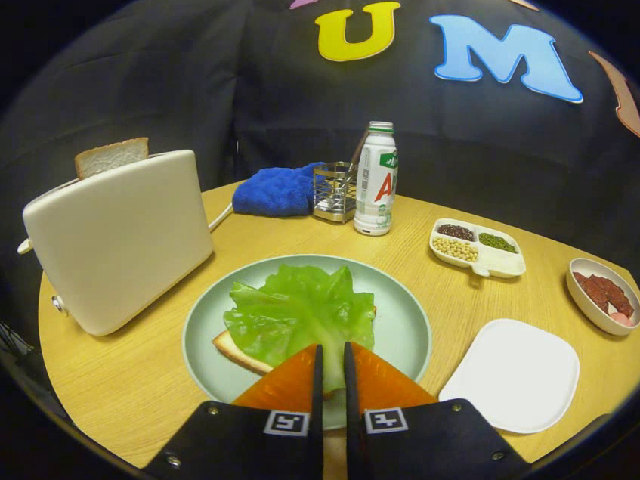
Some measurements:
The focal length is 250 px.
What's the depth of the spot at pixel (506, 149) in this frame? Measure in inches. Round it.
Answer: 15
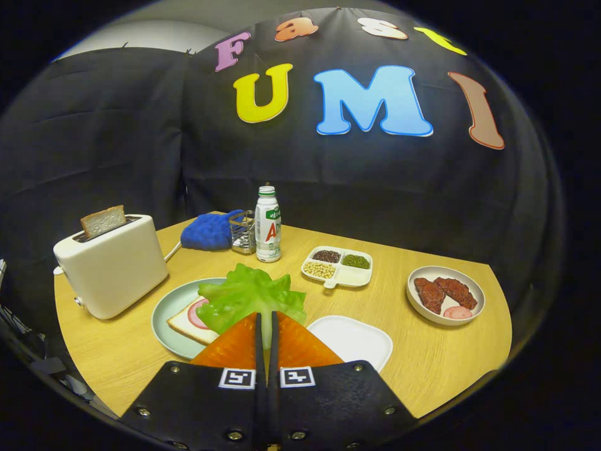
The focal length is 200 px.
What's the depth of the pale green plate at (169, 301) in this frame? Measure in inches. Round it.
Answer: 12
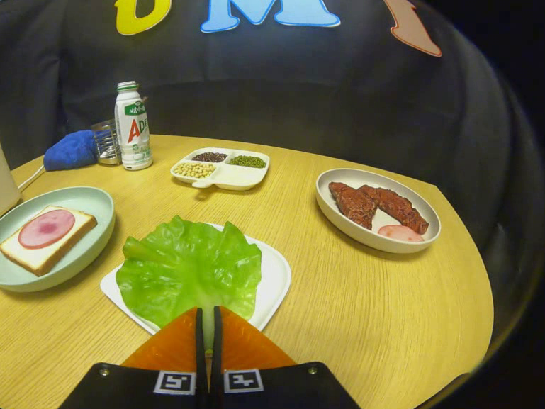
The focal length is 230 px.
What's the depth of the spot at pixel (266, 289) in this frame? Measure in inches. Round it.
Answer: 8
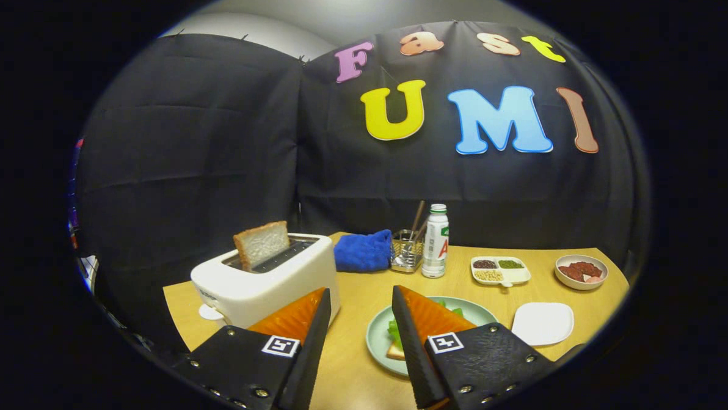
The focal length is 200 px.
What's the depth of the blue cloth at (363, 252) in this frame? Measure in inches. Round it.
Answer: 21
